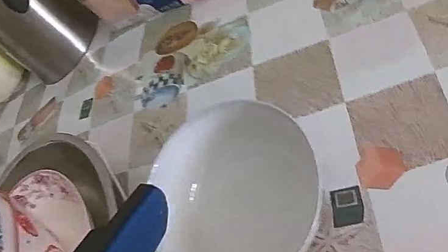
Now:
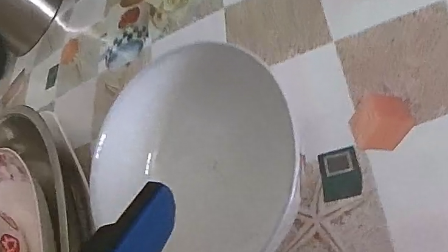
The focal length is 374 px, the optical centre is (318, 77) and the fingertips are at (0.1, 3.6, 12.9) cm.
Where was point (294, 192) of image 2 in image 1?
[317, 218]
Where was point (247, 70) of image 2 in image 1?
[282, 125]
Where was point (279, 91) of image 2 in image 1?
[306, 140]
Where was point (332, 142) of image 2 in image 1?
[342, 181]
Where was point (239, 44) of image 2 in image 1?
[269, 100]
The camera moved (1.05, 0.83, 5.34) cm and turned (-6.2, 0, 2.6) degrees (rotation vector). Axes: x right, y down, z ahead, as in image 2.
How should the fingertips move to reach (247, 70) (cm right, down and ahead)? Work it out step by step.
In image 1: (282, 125)
Lens distortion: small
Without the rotation = (282, 125) rotated by (6.2, 0, -2.6) degrees = (284, 86)
Parallax in x = 284 - 247 = 37 px
Pixels from centre = 284 - 318 = -34 px
Depth = (focal length · move right - pixels from centre · move ahead) / parallax = (374 · 1.05 - (-34) · 5.34) / 37 = (392.7 - (-181.56)) / 37 = 574.26 / 37 = 15.5 cm
Right of the camera = (x - centre x) · depth / focal length = (247 - 318) · 15.5 / 374 = -2.9 cm
Down from the camera = (y - centre y) · depth / focal length = (70 - 77) · 15.5 / 374 = -0.3 cm
From the fingertips = (right, down, depth) - fingertips = (-2.9, -0.3, 15.5) - (0.1, 3.6, 12.9) = (-3.0, -3.9, 2.6) cm
Between the fingers? no
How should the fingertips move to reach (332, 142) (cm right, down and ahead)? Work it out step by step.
In image 1: (342, 181)
Lens distortion: small
Without the rotation = (342, 181) rotated by (6.2, 0, -2.6) degrees = (345, 137)
Parallax in x = 345 - 332 = 13 px
Pixels from centre = 345 - 318 = 27 px
Depth = (focal length · move right - pixels from centre · move ahead) / parallax = (374 · 1.05 - 27 · 5.34) / 13 = (392.7 - 144.18) / 13 = 248.52 / 13 = 19.1 cm
Right of the camera = (x - centre x) · depth / focal length = (332 - 318) · 19.1 / 374 = 0.7 cm
Down from the camera = (y - centre y) · depth / focal length = (142 - 77) · 19.1 / 374 = 3.3 cm
From the fingertips = (right, down, depth) - fingertips = (0.7, 3.3, 19.1) - (0.1, 3.6, 12.9) = (0.6, -0.3, 6.2) cm
Between the fingers? no
